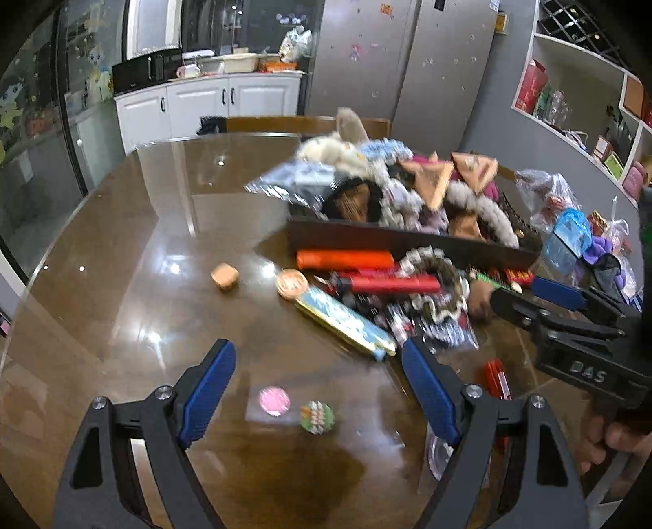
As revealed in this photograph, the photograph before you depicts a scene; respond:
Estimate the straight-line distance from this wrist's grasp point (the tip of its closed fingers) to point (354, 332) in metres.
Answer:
0.044

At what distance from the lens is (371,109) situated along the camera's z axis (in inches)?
41.25

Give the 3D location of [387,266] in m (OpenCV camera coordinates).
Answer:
(0.058, -0.005, 0.207)

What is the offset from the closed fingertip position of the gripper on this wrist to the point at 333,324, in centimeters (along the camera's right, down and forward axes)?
(1.0, 0.1, 4.0)

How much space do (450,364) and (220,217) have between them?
0.853ft

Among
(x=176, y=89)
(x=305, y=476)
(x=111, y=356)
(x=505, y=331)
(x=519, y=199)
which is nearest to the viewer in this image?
(x=305, y=476)

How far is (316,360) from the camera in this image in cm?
16.5

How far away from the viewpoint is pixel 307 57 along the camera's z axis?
1.209 metres

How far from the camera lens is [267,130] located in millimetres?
507

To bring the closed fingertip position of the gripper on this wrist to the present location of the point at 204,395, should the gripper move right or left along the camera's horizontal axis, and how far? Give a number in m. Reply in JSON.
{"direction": "left", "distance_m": 0.043}

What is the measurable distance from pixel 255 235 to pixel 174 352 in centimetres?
13.3

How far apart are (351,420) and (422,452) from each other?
5.7 cm

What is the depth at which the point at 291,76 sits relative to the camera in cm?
118.4

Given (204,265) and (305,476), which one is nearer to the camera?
(305,476)

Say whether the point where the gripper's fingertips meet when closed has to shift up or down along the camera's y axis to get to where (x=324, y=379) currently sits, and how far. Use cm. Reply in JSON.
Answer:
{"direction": "down", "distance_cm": 3.7}

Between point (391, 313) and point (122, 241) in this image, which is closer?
point (391, 313)

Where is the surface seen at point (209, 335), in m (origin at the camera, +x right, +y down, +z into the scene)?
(-0.079, 0.045, 0.165)

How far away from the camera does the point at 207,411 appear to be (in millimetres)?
78

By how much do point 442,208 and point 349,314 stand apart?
0.163 metres

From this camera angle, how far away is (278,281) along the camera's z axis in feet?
0.636

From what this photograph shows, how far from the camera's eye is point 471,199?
0.737ft

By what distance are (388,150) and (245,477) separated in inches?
12.06

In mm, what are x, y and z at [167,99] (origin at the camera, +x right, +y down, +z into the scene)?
(-994, -1133, 1124)

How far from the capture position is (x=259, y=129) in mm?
500

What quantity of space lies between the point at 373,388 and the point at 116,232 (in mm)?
307

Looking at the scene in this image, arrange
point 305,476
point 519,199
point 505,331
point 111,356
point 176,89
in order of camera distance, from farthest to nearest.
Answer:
point 176,89 > point 519,199 > point 505,331 > point 111,356 > point 305,476

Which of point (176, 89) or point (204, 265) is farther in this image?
point (176, 89)
